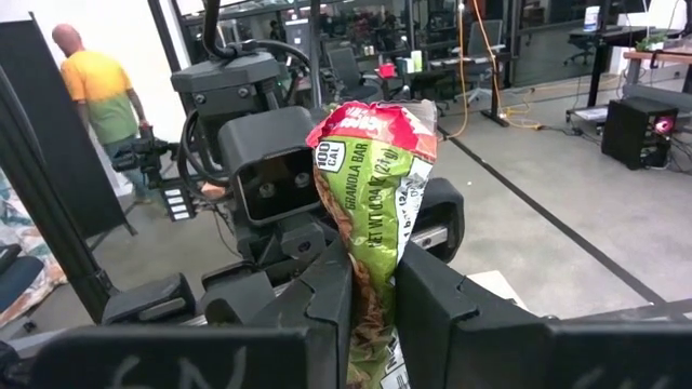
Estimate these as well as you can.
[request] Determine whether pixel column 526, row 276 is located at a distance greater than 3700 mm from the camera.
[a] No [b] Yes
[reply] a
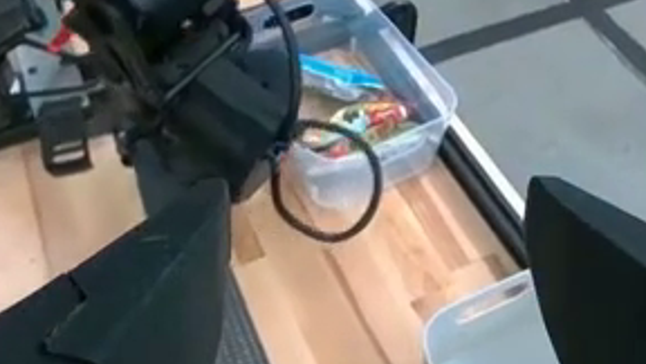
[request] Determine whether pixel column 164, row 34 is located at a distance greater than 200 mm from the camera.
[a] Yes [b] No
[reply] a
